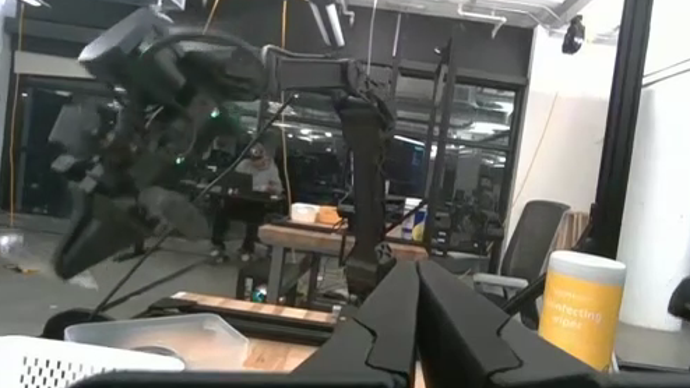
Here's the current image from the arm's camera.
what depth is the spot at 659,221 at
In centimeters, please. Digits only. 343
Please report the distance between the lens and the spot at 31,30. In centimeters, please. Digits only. 446
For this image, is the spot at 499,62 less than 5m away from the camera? yes
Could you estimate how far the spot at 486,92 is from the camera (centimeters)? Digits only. 397
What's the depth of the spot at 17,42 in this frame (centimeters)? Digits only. 447
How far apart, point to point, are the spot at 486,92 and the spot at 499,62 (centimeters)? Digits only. 29
